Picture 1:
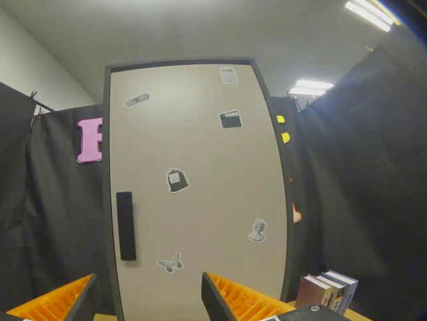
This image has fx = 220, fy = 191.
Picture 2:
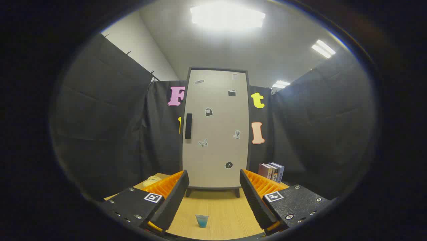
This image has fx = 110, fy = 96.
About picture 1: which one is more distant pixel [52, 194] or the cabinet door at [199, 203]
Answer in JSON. {"answer": "pixel [52, 194]"}
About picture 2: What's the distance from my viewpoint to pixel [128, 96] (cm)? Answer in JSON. {"answer_cm": 102.6}
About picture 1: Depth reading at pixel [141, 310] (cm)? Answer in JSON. {"answer_cm": 31.7}
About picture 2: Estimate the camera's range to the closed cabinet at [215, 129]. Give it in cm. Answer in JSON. {"answer_cm": 56.6}
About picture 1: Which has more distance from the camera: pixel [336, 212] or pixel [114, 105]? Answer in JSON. {"answer": "pixel [336, 212]"}
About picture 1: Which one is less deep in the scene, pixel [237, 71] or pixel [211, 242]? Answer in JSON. {"answer": "pixel [211, 242]"}
